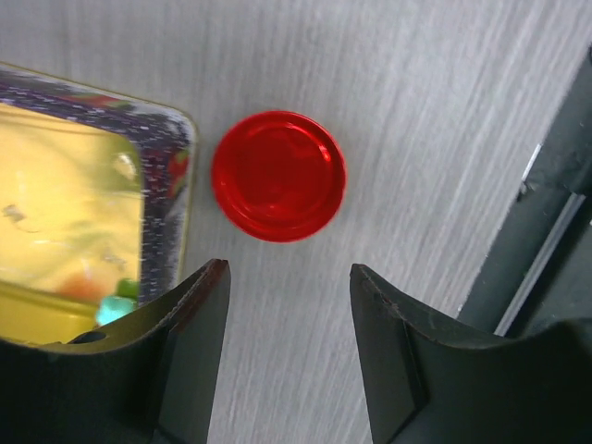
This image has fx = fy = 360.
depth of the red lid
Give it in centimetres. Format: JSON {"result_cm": 18.1}
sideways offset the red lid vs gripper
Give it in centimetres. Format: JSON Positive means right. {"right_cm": -0.5}
